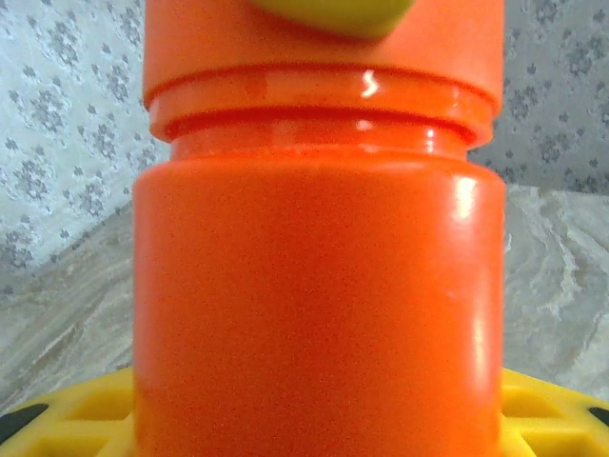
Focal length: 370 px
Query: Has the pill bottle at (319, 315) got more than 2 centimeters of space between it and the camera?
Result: yes
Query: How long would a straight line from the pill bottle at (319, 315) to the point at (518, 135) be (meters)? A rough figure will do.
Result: 0.64 meters
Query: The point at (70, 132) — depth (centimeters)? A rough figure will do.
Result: 49 centimeters
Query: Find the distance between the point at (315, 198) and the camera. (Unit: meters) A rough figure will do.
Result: 0.04 meters
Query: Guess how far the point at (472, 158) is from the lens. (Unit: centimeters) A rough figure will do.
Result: 62 centimeters
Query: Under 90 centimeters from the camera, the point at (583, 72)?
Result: yes
